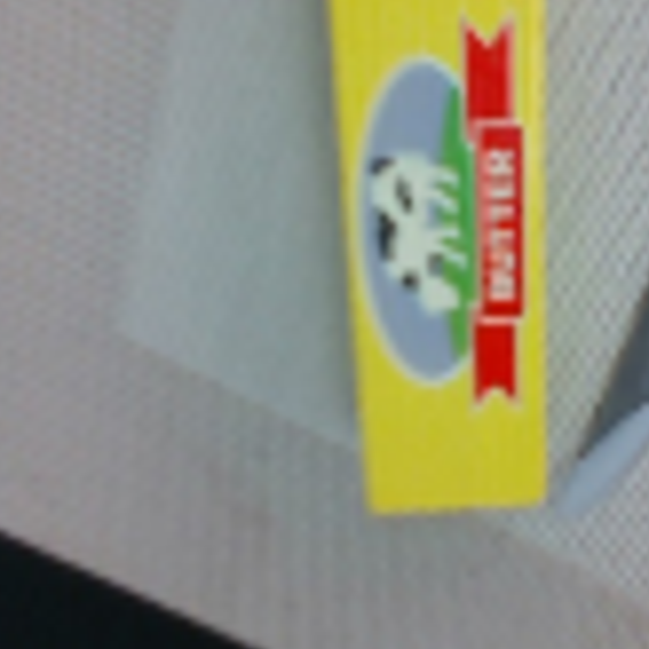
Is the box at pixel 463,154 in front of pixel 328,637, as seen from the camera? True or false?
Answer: true
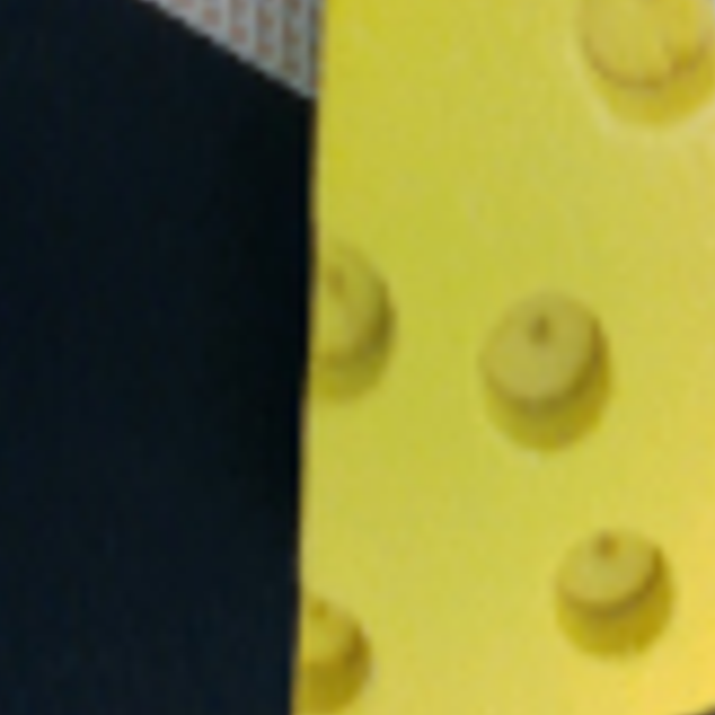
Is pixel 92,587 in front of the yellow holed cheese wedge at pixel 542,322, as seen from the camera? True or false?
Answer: false
